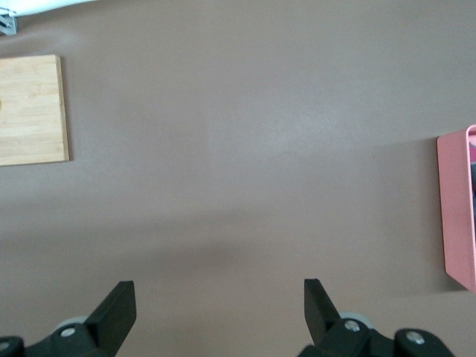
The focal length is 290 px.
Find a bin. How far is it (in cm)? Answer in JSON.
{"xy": [456, 208], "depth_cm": 55.5}
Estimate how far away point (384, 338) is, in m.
0.105
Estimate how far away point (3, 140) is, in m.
0.662
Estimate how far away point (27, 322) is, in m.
0.686
